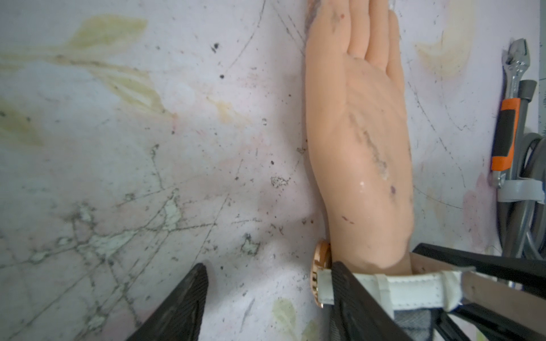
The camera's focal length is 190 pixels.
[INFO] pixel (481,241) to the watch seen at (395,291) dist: 274 mm
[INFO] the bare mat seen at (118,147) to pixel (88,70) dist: 30 mm
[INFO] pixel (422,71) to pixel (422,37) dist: 29 mm
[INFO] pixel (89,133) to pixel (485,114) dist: 389 mm
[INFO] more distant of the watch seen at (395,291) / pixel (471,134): Pixel (471,134)
